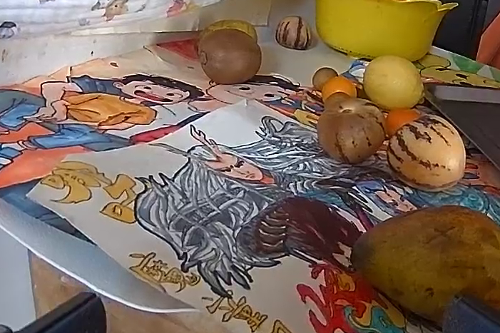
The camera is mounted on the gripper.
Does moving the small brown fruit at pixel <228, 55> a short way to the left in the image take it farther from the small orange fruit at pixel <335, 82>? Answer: yes
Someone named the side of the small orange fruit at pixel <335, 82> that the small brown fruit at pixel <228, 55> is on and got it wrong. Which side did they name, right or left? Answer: right
